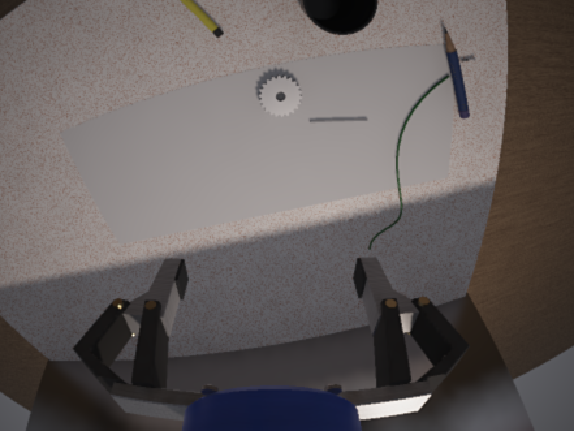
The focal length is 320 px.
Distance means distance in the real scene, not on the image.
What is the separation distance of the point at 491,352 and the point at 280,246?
0.56m

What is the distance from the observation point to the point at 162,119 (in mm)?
394

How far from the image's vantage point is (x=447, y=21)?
1.131ft

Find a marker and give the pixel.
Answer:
(457, 77)

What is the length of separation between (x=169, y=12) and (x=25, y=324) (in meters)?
0.90

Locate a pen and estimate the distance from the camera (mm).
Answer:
[194, 8], 306 mm

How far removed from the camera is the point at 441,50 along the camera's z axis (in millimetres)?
370

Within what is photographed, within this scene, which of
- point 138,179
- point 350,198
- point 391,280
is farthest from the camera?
point 391,280

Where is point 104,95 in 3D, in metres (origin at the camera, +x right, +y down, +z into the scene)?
(-0.246, -0.164, 0.360)

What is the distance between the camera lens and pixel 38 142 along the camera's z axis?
0.38 metres

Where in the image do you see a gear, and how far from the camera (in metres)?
(276, 103), 0.392 metres

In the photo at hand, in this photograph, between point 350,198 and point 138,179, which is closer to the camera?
point 138,179

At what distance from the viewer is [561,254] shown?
1.73m

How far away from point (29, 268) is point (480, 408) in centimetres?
101.7

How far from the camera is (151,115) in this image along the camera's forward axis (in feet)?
1.27

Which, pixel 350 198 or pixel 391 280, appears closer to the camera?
pixel 350 198

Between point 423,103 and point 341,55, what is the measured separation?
0.474 ft

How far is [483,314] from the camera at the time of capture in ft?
6.51

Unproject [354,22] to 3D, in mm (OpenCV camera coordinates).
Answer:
(73, -199, 283)

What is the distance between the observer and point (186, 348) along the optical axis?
728 millimetres
